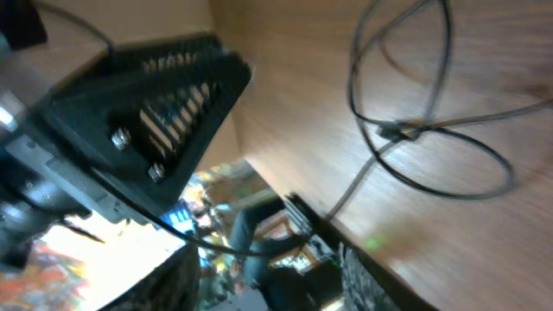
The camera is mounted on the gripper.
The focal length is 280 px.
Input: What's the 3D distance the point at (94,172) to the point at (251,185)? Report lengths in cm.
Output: 245.7 cm
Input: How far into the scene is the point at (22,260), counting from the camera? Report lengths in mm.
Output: 181 mm
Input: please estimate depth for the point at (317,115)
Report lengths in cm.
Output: 42.8 cm
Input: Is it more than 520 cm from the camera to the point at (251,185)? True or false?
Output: False
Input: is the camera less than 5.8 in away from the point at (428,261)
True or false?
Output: False
